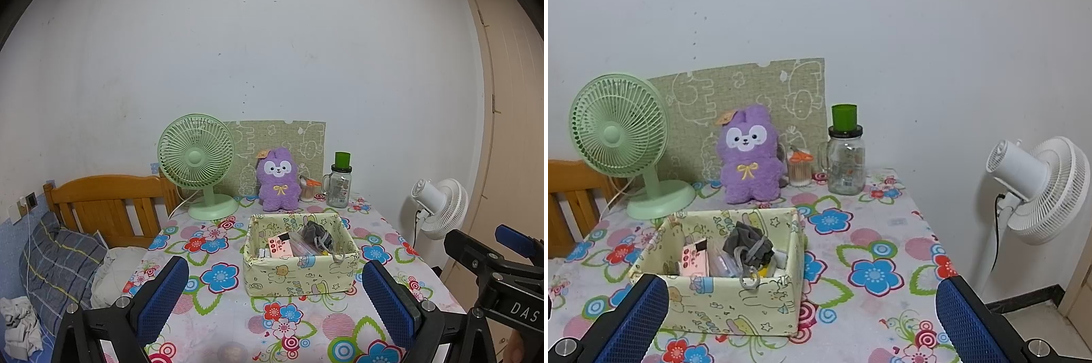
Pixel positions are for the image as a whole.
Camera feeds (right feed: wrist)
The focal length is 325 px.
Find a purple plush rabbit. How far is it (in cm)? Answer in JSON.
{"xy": [749, 161], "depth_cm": 67.2}
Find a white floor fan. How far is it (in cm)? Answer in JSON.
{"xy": [1038, 187], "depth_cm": 62.6}
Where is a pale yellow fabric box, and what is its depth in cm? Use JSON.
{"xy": [731, 312], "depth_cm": 33.9}
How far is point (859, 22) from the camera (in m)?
0.666
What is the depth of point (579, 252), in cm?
53.9
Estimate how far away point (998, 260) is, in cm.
97.7
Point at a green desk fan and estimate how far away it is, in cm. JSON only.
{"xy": [623, 140], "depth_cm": 53.8}
